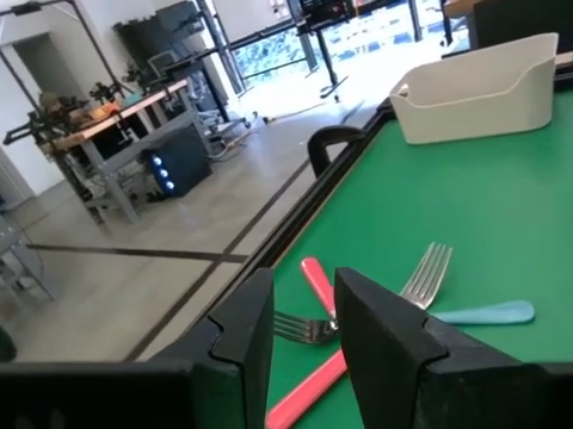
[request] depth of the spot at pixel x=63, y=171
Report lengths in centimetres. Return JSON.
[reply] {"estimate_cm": 331.2}
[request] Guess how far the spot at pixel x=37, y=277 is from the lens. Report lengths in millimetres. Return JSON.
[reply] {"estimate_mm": 2599}
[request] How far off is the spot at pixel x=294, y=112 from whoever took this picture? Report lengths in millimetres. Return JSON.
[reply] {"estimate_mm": 4334}
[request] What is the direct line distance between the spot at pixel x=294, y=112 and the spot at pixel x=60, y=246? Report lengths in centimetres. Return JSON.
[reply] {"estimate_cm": 274.4}
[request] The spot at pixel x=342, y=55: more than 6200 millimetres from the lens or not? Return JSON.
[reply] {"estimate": false}
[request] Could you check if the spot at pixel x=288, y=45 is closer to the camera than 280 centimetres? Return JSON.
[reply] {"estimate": false}
